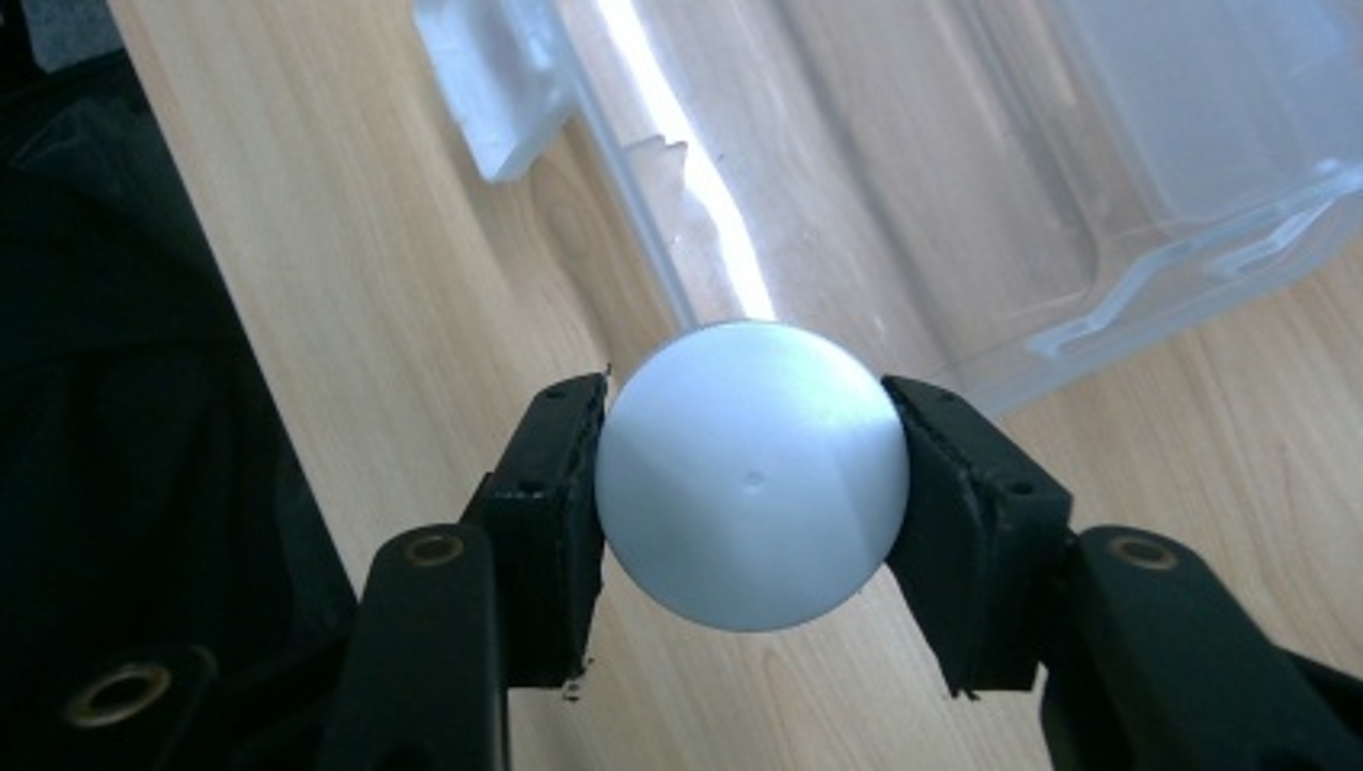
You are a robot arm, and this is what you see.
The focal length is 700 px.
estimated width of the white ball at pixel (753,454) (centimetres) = 4
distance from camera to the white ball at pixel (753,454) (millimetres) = 86
